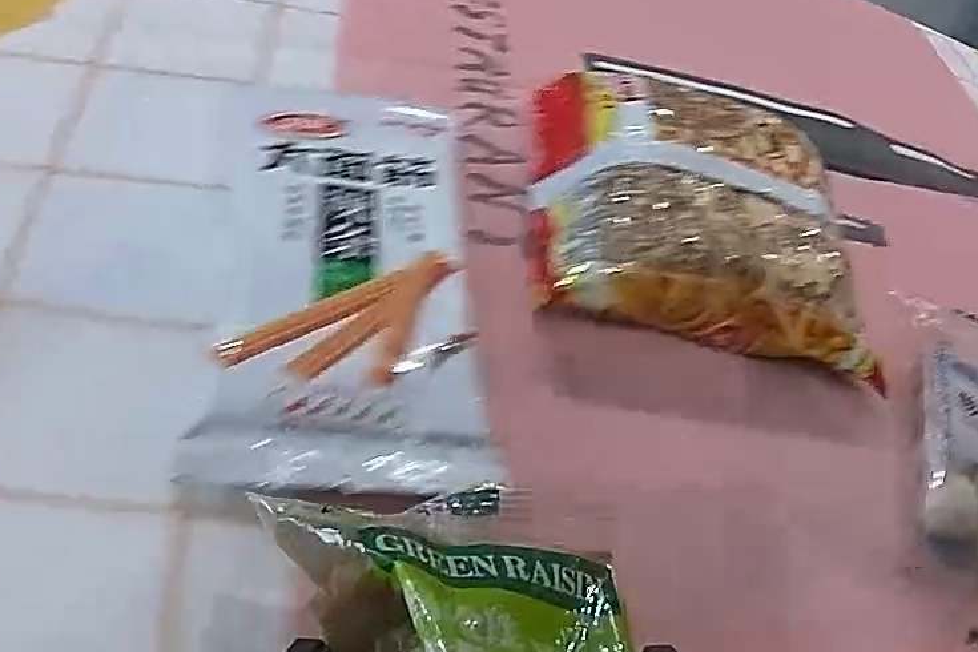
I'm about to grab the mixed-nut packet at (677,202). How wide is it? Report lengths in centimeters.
8.3
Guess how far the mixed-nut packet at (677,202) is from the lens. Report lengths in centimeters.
22.8
